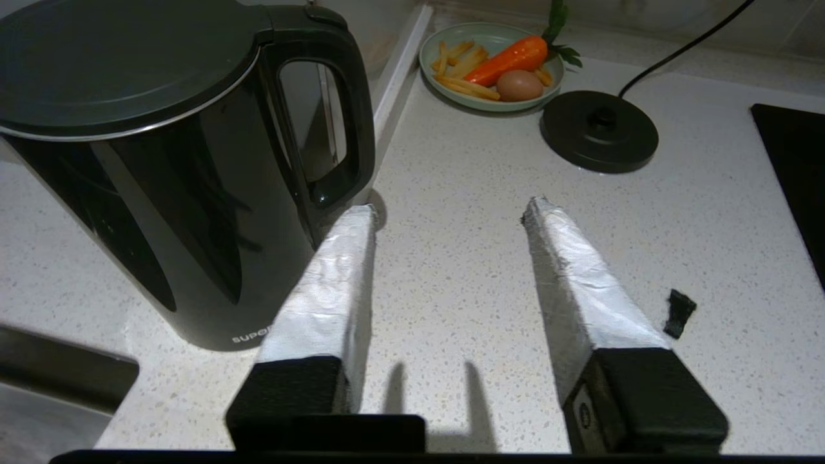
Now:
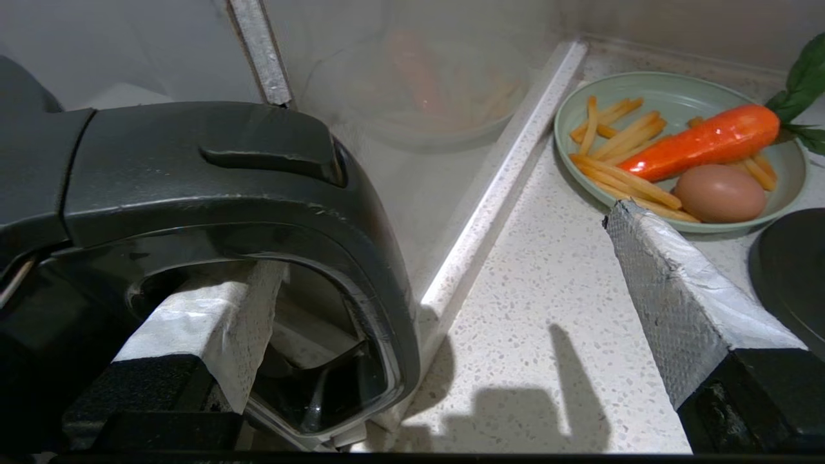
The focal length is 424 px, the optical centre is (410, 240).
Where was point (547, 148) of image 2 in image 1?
[417, 76]
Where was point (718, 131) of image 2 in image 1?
[515, 52]
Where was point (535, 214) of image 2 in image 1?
[416, 114]
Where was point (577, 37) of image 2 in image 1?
[425, 1]
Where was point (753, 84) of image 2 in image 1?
[535, 26]
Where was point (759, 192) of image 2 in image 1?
[539, 83]
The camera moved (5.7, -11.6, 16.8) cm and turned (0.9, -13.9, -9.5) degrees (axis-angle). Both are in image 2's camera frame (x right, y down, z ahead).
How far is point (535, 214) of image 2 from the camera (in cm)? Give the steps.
In image 1: (416, 114)
Lens distortion: small
With the camera's turn undone = (416, 114) rotated by (-0.9, 13.9, 9.5) degrees = (542, 128)
Parallax in y = 128 - 214 = -86 px
Pixels from centre = 128 - 240 = -112 px
Depth = (focal length * move down - pixels from centre * move ahead) / parallax = (424 * (-11.6) - (-112) * 16.8) / (-86) = (-4918.4 - (-1881.6)) / (-86) = -3036.8 / (-86) = 35.3 cm
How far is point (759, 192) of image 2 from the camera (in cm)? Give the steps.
In image 1: (539, 83)
Lens distortion: small
With the camera's turn undone = (539, 83) rotated by (-0.9, 13.9, 9.5) degrees = (689, 107)
Parallax in y = 107 - 192 = -85 px
Pixels from centre = 107 - 240 = -133 px
Depth = (focal length * move down - pixels from centre * move ahead) / parallax = (424 * (-11.6) - (-133) * 16.8) / (-85) = (-4918.4 - (-2234.4)) / (-85) = -2684 / (-85) = 31.6 cm
